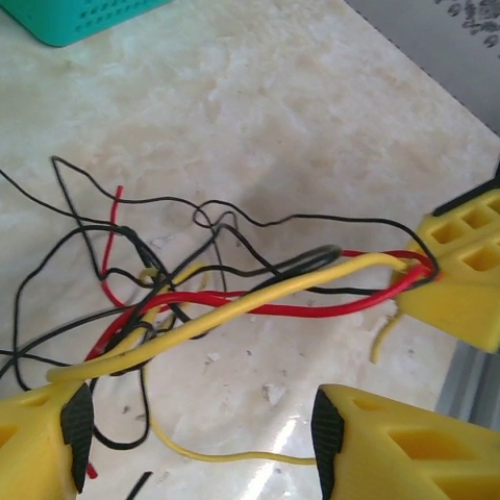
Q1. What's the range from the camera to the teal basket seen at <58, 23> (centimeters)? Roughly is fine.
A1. Approximately 27 centimeters

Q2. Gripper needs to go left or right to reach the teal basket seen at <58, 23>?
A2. Left

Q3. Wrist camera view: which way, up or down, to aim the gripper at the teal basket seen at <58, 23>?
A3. Up

